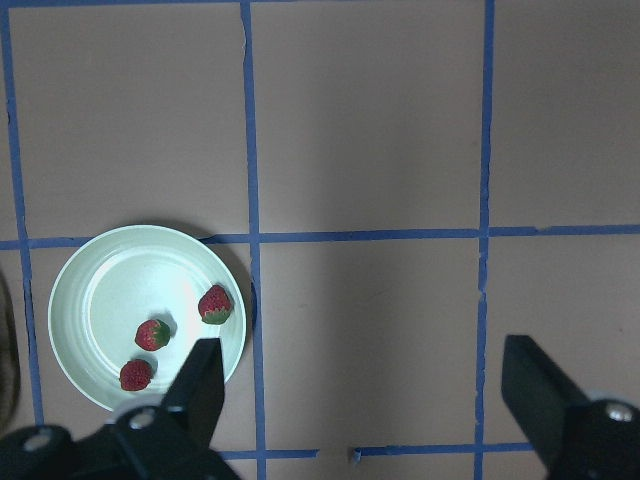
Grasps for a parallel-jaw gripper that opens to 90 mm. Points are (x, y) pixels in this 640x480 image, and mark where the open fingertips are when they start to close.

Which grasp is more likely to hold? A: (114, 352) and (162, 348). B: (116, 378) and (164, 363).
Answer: B

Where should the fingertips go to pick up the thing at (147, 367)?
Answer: [[121, 353], [159, 387]]

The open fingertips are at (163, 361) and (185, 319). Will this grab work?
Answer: No

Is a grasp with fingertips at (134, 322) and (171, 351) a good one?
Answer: Yes

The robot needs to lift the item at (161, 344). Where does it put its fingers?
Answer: [[138, 313], [174, 350]]

